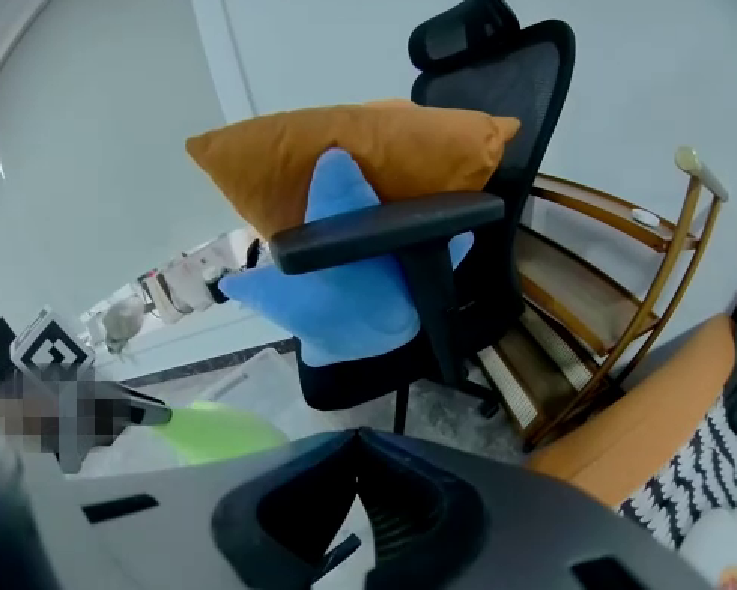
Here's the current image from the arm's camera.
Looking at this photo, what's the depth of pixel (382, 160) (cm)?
~22.9 cm

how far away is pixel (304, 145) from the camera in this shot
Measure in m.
~0.207 m

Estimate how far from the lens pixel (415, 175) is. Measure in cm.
~24.8 cm

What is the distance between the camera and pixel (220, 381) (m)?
~0.640 m

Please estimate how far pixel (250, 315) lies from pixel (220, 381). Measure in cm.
~35.4 cm

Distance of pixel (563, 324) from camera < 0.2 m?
No

